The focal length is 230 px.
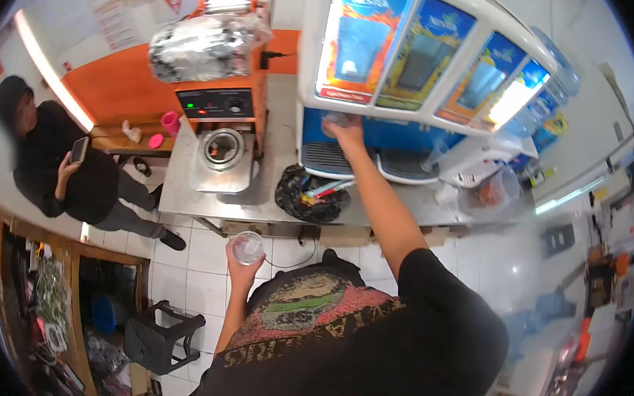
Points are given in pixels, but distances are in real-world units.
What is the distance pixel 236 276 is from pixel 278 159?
1.528ft

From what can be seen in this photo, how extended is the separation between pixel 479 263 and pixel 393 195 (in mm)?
1731

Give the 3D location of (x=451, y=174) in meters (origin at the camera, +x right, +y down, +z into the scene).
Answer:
(0.565, -0.090, 0.827)

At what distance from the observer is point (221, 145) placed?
0.707m

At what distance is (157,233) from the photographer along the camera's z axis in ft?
4.019

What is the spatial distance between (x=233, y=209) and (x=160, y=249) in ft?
3.692

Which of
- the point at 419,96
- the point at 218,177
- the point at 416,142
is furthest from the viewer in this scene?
the point at 416,142

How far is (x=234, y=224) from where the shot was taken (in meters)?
1.357

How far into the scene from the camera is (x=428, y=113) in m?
0.451

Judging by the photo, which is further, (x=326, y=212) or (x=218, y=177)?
(x=326, y=212)

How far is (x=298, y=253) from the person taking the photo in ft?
4.982

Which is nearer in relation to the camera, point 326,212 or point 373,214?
point 373,214

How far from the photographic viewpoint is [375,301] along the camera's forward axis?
25.5cm

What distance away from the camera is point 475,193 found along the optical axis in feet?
2.967

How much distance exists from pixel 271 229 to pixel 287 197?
757 millimetres

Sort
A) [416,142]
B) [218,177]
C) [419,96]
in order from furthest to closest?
[416,142] > [218,177] > [419,96]

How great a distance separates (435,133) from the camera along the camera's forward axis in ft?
2.066

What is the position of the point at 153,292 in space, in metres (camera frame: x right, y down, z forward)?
(-1.182, 0.711, 1.234)

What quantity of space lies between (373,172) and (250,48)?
359 mm

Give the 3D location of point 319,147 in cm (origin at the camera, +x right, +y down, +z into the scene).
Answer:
(0.9, -16.8, 75.2)

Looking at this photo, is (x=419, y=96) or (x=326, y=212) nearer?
(x=419, y=96)

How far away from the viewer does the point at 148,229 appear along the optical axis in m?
1.134

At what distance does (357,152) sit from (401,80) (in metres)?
0.198
